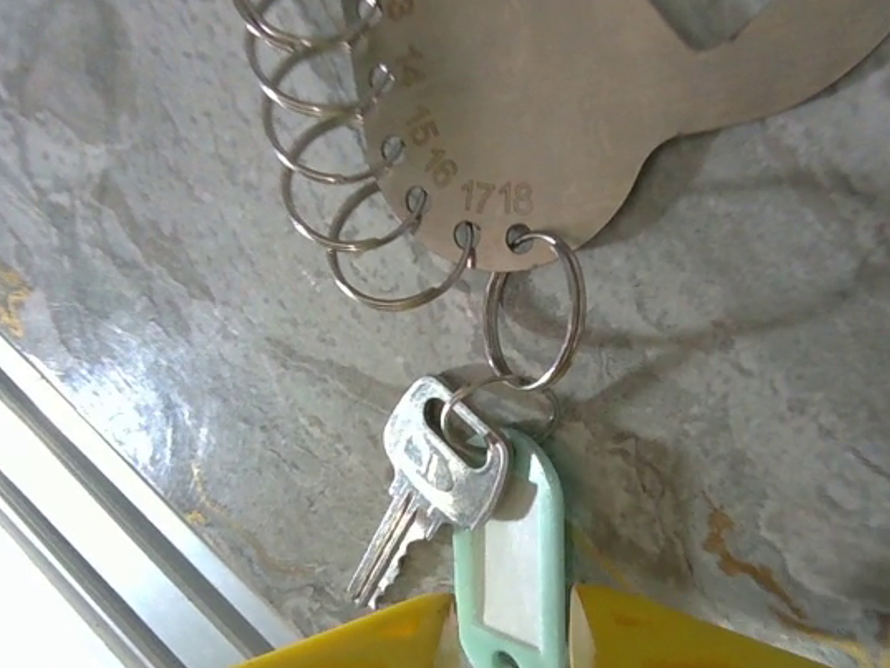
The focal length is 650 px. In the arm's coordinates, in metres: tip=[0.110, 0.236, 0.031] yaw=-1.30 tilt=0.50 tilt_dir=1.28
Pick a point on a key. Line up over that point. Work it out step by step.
Key: at (436, 488)
Where the gripper would land: (550, 578)
Offset right in the image ≈ -0.022 m
Offset up in the image ≈ 0.012 m
Image right, in the arm's axes = (cos(yaw), sin(yaw)) = (cos(-1.30), sin(-1.30)) = (0.267, -0.964)
Image up, in the arm's axes = (-sin(yaw), cos(yaw)) = (0.964, 0.267)
Move = offset right × image right + offset up × image up = -0.022 × (0.267, -0.964) + 0.012 × (0.964, 0.267) = (0.006, 0.024) m
Target = tip + move = (0.110, 0.236) + (0.006, 0.024) = (0.116, 0.260) m
Length of the move = √(0.006² + 0.024²) = 0.025 m
Already lined up (within 0.02 m)? 0.025 ≥ 0.02, so no
